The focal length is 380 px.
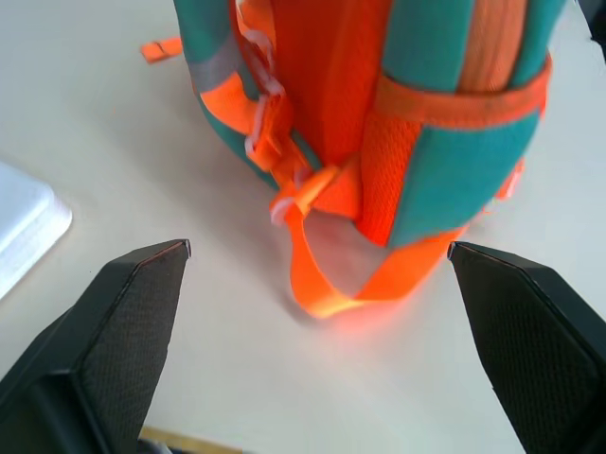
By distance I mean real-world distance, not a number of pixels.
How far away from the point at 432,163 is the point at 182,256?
99mm

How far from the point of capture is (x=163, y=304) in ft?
0.276

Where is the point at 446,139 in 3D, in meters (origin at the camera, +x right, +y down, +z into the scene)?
(0.053, -0.031, 0.134)

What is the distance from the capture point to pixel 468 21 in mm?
108

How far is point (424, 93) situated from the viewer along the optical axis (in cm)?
12.6

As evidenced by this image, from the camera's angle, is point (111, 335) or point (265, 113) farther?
point (265, 113)

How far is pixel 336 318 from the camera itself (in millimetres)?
189

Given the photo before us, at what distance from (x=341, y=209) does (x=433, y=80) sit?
0.252 ft

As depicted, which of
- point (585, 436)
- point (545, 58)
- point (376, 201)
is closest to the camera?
point (585, 436)

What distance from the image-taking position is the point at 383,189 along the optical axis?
6.41 inches

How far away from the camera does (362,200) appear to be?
0.179 meters

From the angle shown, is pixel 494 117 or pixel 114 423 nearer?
pixel 114 423

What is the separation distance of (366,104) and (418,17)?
3.8 centimetres

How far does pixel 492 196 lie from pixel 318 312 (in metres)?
0.095

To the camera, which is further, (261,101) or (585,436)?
(261,101)

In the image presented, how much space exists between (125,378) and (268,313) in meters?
0.126

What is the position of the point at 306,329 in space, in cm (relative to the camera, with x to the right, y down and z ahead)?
(0.4, 5.1, 18.6)

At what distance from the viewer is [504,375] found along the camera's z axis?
0.075m

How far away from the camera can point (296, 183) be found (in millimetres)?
198

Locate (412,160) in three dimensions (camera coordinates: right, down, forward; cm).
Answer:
(4.4, -2.6, 14.5)

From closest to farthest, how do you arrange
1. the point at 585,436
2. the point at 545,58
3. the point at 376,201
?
the point at 585,436 → the point at 545,58 → the point at 376,201

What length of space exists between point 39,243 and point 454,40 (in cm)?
20.8

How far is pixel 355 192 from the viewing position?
0.176 metres
